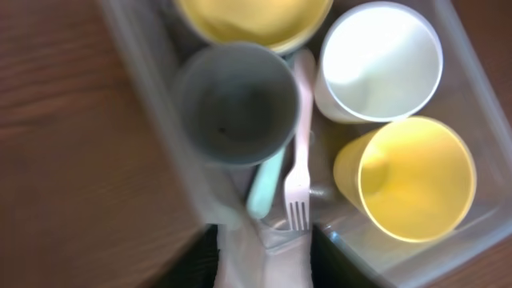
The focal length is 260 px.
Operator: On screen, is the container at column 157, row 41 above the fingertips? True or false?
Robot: True.
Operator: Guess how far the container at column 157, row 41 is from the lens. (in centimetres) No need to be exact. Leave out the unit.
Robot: 25
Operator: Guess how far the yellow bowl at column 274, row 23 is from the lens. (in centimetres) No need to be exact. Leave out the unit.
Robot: 21
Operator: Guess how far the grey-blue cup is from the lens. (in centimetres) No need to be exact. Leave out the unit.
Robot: 19
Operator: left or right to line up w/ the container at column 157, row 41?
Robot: left
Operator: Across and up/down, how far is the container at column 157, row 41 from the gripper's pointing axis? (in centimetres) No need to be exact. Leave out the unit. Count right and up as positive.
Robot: [-10, 5]
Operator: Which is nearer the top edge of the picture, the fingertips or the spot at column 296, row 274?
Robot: The fingertips.
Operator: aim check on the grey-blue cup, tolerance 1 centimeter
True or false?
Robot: False.
